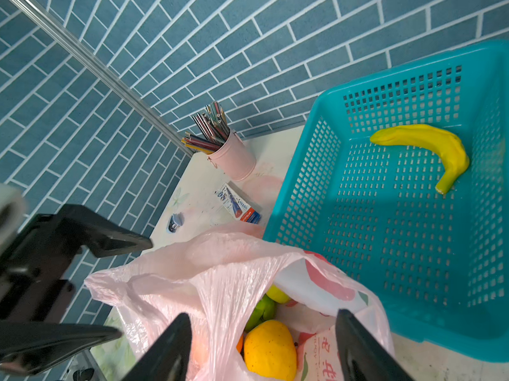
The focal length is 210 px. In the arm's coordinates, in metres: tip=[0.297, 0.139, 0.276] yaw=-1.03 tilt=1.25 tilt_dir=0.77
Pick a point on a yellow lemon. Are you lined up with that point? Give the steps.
Yellow lemon: at (270, 349)
Spot straight below the gripper: (376, 369)
Offset right in the picture ≈ -0.107 m
Offset up in the picture ≈ 0.020 m
Picture right, in the arm's axes = (cos(yaw), sin(yaw)) = (cos(-1.03), sin(-1.03)) = (0.515, -0.857)
Picture up, in the arm's axes = (-sin(yaw), cos(yaw)) = (0.857, 0.515)
Move = offset right × picture right + offset up × picture up = -0.107 × (0.515, -0.857) + 0.020 × (0.857, 0.515) = (-0.038, 0.102) m
New position = tip + move = (0.297, 0.139) + (-0.038, 0.102) = (0.259, 0.241) m
Distance to move = √((-0.038)² + 0.102²) = 0.109 m
Lined up (within 0.02 m)? 0.109 ≥ 0.02, so no
